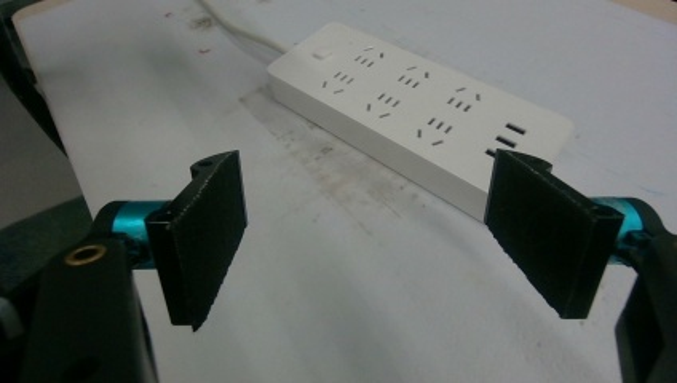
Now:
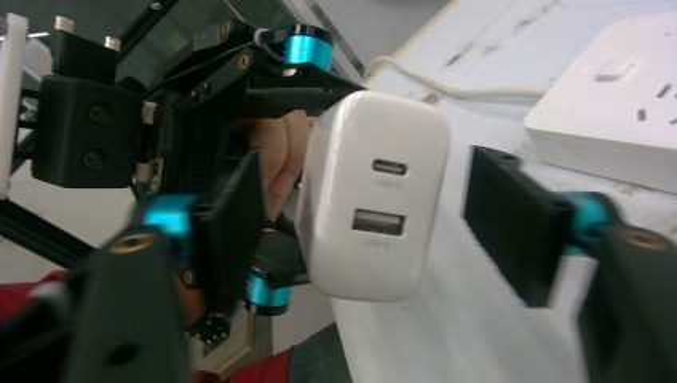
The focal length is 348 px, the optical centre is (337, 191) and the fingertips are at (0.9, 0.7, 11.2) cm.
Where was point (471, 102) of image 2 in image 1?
[238, 39]
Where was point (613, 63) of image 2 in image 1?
[323, 48]
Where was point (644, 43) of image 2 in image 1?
[339, 43]
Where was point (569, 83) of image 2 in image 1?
[299, 52]
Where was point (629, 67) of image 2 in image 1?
[329, 54]
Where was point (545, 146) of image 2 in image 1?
[278, 89]
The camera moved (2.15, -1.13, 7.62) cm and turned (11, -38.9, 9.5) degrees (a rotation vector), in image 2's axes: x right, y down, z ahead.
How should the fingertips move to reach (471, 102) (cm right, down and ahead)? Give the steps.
Match in image 1: (238, 39)
Lens distortion: small
With the camera's turn undone = (238, 39) rotated by (-11, 38.9, -9.5) degrees = (465, 110)
Parallax in y = 110 - 102 = 8 px, too small to triangulate
Depth by eye: about 29.6 cm
Right of the camera = (x - centre x) * depth / focal length = (471 - 337) * 29.6 / 348 = 11.4 cm
Down from the camera = (y - centre y) * depth / focal length = (102 - 191) * 29.6 / 348 = -7.6 cm
From the fingertips = (right, down, depth) - fingertips = (11.4, -7.6, 29.6) - (0.9, 0.7, 11.2) = (10.5, -8.3, 18.4) cm
Would closing now pinch that exact spot? no
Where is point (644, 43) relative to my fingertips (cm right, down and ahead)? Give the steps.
Match in image 1: (339, 43)
Lens distortion: small
With the camera's turn undone = (339, 43) rotated by (-11, 38.9, -9.5) degrees = (582, 72)
Parallax in x = 582 - 644 = -62 px
Pixels from centre = 582 - 337 = 245 px
Depth = (focal length * move right - pixels from centre * move ahead) / parallax = (348 * 2.15 - 245 * 7.62) / (-62) = (748.2 - 1866.9) / (-62) = -1118.7 / (-62) = 18.0 cm
Right of the camera = (x - centre x) * depth / focal length = (644 - 337) * 18.0 / 348 = 15.9 cm
Down from the camera = (y - centre y) * depth / focal length = (43 - 191) * 18.0 / 348 = -7.7 cm
From the fingertips = (right, down, depth) - fingertips = (15.9, -7.7, 18.0) - (0.9, 0.7, 11.2) = (15.0, -8.4, 6.8) cm
Would closing now pinch that exact spot? no
